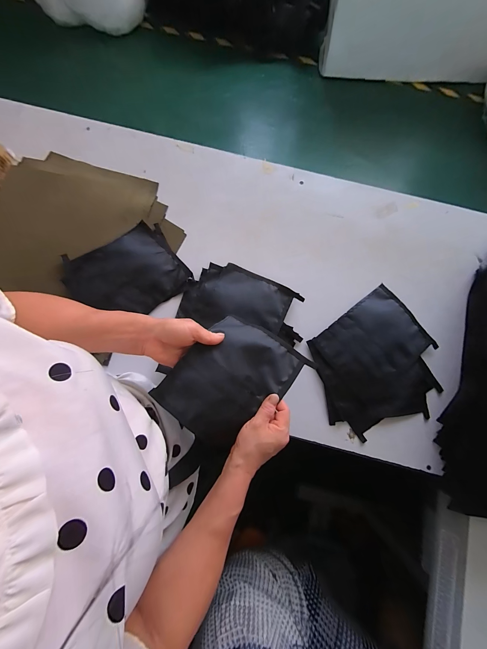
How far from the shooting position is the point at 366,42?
1499 mm

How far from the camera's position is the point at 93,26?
1.652 meters

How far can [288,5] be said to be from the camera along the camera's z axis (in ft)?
4.852

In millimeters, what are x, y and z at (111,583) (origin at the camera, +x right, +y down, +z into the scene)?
(-90, 178, 173)

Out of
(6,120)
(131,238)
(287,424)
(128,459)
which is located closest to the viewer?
(128,459)

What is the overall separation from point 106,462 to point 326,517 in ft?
3.612

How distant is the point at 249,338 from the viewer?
40.6cm

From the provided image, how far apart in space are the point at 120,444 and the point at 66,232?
47.0cm

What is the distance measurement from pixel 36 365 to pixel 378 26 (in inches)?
92.26

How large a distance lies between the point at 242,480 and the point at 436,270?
1.876 feet

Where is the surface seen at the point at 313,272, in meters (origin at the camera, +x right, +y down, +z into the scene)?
(0.150, -0.112, 0.537)

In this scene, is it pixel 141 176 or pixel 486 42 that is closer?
pixel 141 176

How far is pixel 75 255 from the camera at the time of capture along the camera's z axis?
500 millimetres

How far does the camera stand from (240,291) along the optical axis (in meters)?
0.511

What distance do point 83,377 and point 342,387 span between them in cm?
43.4

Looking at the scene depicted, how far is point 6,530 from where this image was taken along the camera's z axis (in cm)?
14.9

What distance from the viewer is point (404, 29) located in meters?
1.437

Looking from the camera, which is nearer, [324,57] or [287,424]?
[287,424]

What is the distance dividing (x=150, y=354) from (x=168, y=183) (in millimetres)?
420

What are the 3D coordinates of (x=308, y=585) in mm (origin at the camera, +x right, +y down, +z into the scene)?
(150, 606, 582)

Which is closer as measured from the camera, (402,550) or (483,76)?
(402,550)

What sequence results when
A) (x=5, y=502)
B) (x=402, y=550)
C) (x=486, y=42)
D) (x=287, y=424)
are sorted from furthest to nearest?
(x=486, y=42)
(x=402, y=550)
(x=287, y=424)
(x=5, y=502)

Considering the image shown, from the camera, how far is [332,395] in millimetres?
489
